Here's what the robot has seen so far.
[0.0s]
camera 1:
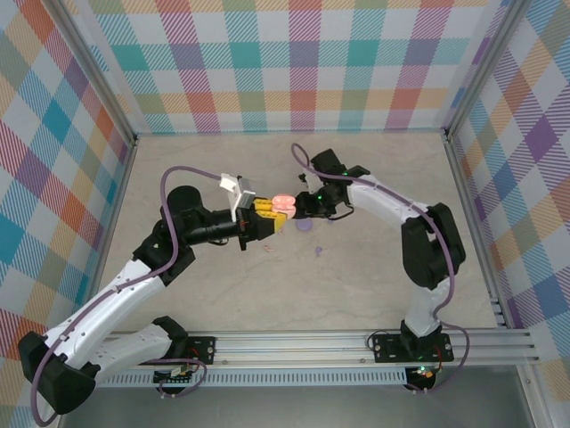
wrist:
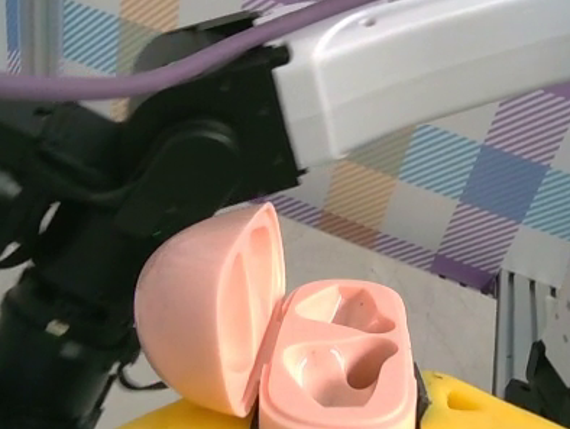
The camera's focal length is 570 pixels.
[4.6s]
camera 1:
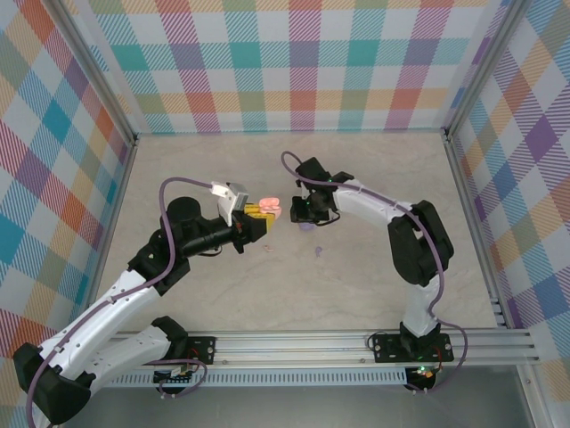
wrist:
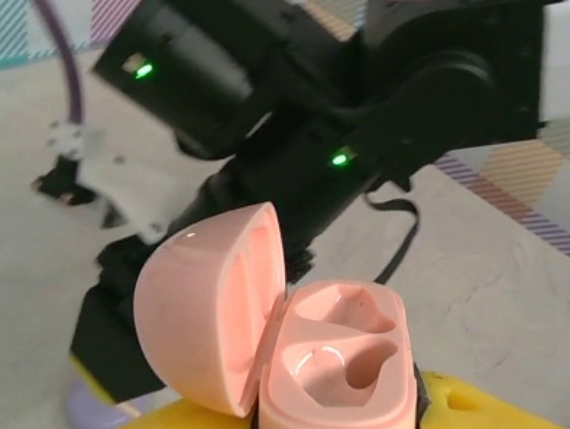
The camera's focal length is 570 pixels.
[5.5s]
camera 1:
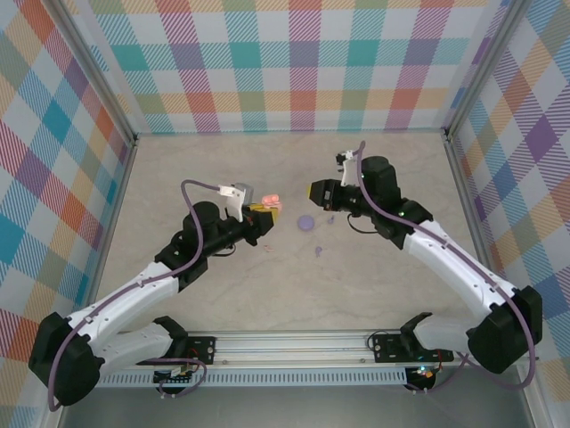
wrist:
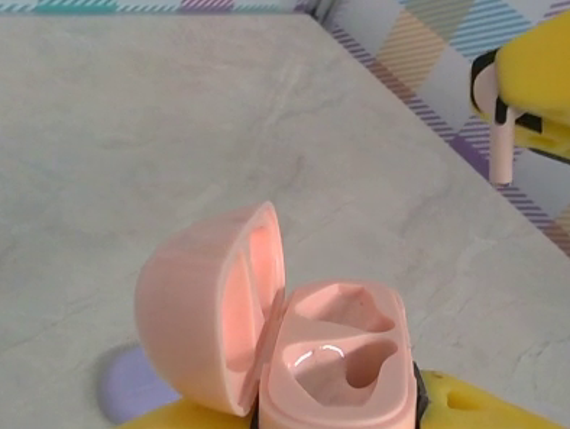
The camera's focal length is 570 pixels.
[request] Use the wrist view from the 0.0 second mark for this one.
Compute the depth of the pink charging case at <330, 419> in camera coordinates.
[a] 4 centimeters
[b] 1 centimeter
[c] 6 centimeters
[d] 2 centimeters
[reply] [c]
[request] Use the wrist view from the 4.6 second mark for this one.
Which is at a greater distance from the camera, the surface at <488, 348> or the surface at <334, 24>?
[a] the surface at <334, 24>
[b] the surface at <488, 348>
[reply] [a]
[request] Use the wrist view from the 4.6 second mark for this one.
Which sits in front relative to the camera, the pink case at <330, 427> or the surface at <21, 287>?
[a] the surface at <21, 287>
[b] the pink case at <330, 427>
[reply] [b]
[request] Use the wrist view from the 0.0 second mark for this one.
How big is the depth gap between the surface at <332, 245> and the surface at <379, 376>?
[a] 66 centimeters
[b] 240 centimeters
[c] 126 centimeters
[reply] [a]
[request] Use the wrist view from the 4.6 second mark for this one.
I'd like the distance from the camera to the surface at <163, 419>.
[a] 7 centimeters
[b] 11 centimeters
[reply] [a]
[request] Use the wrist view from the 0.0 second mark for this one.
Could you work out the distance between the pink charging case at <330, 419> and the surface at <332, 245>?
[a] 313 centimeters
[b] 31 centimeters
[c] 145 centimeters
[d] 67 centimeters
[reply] [d]
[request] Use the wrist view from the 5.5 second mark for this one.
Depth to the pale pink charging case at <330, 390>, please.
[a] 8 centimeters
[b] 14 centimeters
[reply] [a]
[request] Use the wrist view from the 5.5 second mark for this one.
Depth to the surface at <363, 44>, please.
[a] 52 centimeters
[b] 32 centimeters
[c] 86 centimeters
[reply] [c]
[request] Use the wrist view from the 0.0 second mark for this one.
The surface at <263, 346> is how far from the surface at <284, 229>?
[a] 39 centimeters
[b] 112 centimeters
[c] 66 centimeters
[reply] [c]
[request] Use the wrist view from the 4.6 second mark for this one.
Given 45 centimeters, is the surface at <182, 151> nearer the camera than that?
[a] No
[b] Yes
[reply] [b]
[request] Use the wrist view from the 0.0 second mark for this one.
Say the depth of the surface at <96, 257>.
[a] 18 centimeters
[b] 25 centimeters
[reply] [b]
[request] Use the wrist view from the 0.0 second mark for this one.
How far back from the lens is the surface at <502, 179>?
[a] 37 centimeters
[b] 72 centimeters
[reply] [b]
